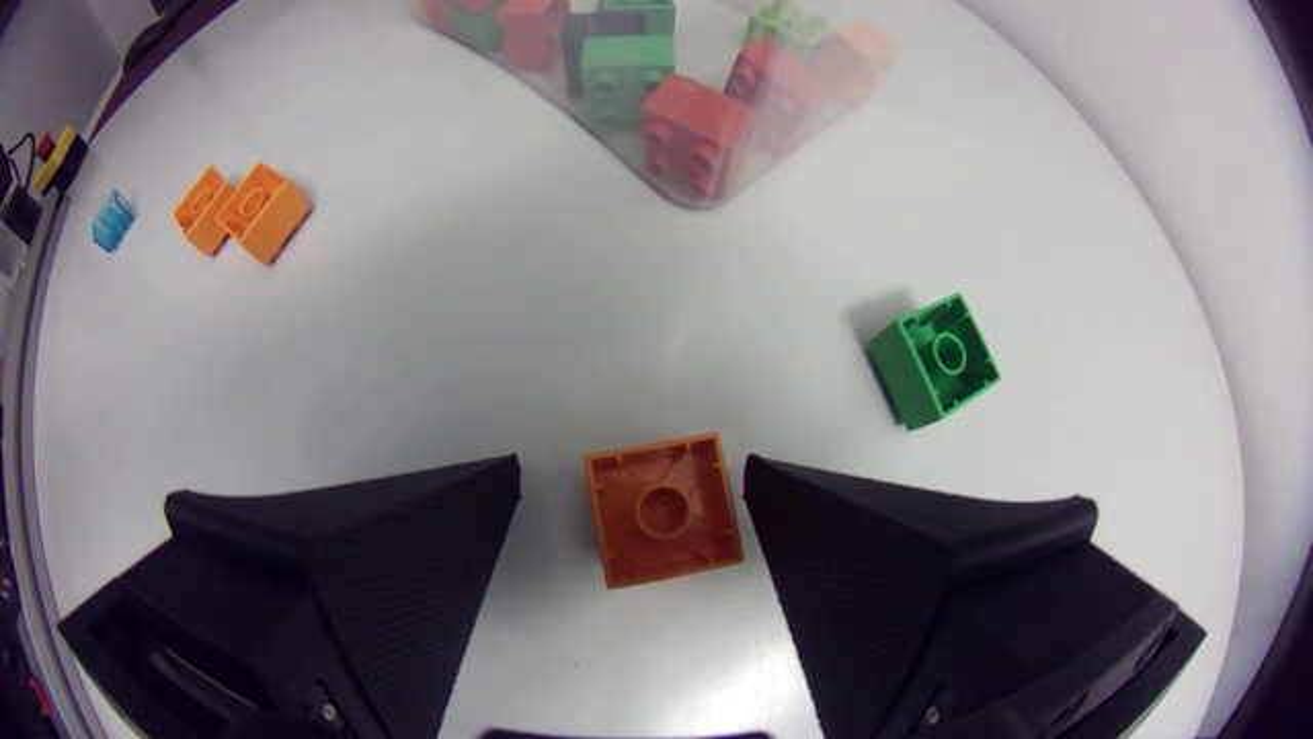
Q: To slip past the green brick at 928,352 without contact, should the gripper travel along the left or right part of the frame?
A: left
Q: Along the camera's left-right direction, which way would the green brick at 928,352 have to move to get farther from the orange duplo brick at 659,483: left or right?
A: right
